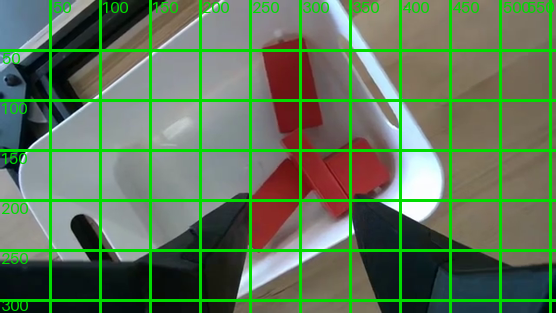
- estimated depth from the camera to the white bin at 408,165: 16.2 centimetres
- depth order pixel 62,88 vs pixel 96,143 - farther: Pixel 62,88
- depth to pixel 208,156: 22.3 centimetres
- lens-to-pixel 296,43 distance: 19.2 centimetres
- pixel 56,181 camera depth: 16.9 centimetres
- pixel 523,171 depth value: 19.7 centimetres
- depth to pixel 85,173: 19.1 centimetres
